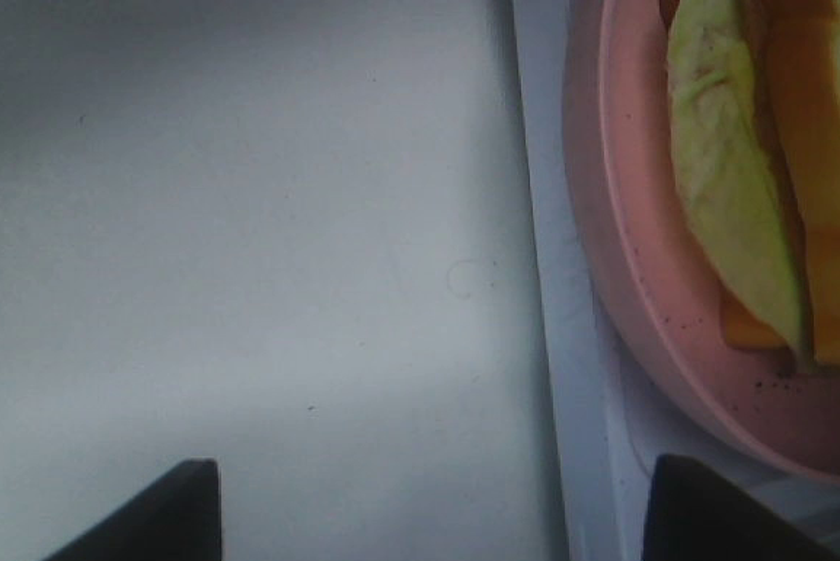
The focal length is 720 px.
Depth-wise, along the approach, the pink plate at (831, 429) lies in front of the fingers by 9.7 cm.
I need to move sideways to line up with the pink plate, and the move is 12.5 cm to the right.
